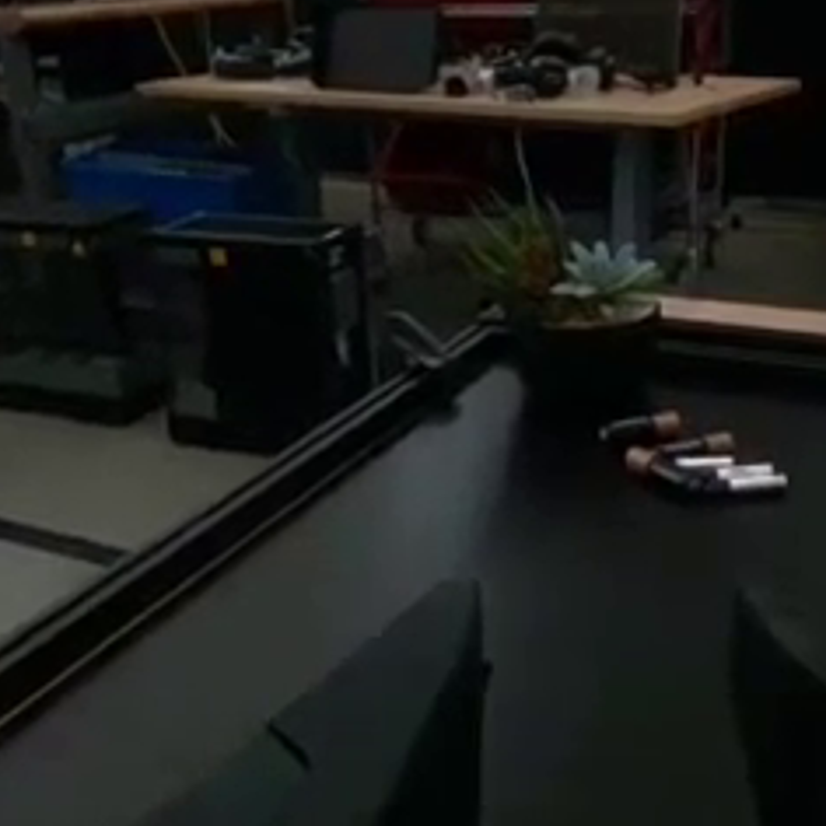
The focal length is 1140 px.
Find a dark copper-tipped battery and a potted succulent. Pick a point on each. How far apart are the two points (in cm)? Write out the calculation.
Dark copper-tipped battery: pixel (652, 428), depth ~ 67.4 cm
Potted succulent: pixel (575, 292), depth ~ 68.2 cm
Offset in the image plane ~ 9.3 cm
Depth offset = 68.2 - 67.4 = 0.8 cm
Straight-line distance = sqrt(offset in the image plane**2 + depth offset**2) = sqrt(9.3**2 + 0.8**2) = 9.3 cm
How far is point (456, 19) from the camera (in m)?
3.310
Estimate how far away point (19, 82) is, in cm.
328.4
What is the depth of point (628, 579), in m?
0.533
